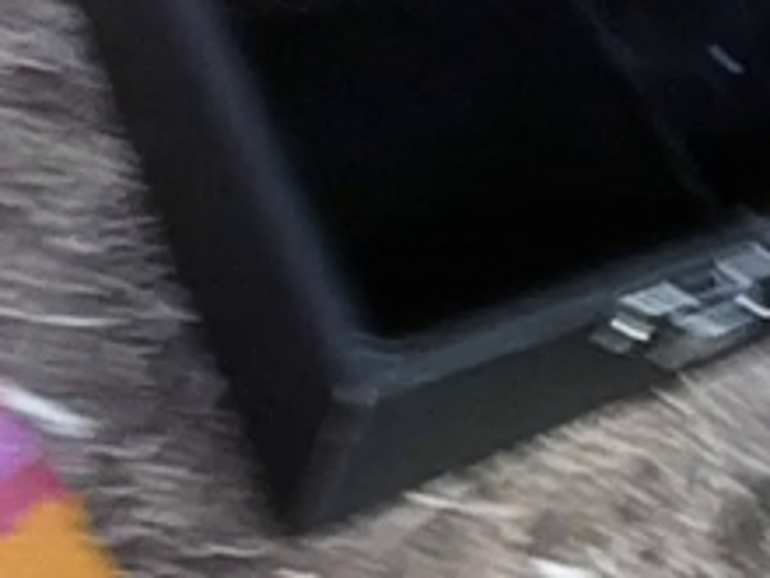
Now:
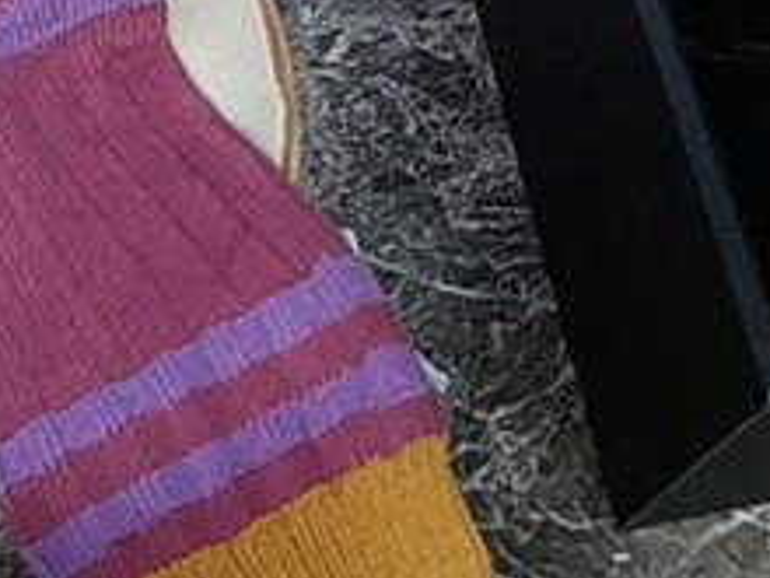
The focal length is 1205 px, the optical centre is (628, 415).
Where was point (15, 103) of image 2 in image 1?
out of view
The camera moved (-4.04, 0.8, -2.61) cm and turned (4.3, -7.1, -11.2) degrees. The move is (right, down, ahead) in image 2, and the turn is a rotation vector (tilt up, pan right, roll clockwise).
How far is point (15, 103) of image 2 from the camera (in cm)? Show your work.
Same point in image 1: out of view, so can't triangulate
Depth ~ 22.8 cm
